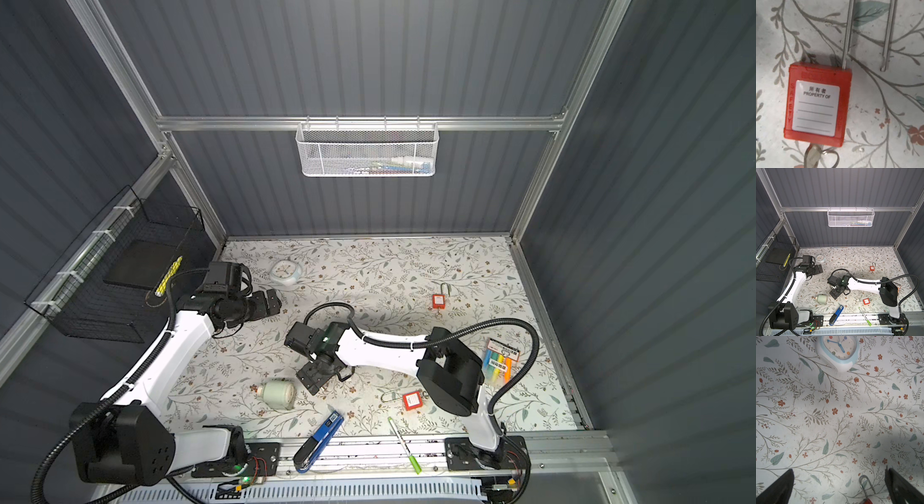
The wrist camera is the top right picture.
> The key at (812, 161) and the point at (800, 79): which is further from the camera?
the key at (812, 161)
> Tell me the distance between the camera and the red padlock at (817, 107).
13.1 cm
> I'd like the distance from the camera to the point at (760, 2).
13.7 cm
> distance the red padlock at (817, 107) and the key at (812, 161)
4.8 cm
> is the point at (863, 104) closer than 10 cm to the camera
no
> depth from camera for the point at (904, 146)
15.1 cm
